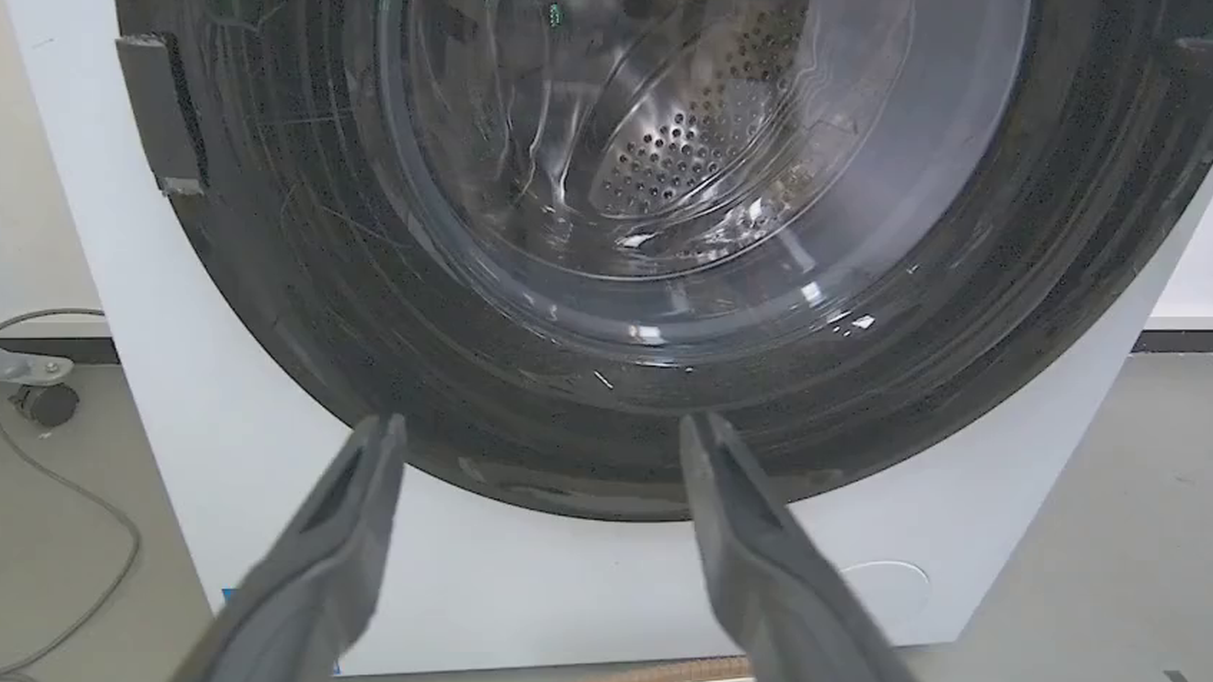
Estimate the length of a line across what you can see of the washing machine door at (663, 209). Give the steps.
True size ≈ 47.5 cm
Edges: (174, 209), (1186, 209)
Size in the image = 1186 − 174 = 1012 px
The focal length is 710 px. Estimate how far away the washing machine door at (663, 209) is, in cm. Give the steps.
Depth = focal length × true size ÷ size in the image = 710 × 47.5 ÷ 1012 = 33.3 cm
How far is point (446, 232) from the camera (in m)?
0.371
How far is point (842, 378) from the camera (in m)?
0.396
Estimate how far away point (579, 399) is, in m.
0.393
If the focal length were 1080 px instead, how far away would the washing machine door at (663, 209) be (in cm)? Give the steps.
Depth = focal length × true size ÷ size in the image = 1080 × 47.5 ÷ 1012 = 50.7 cm
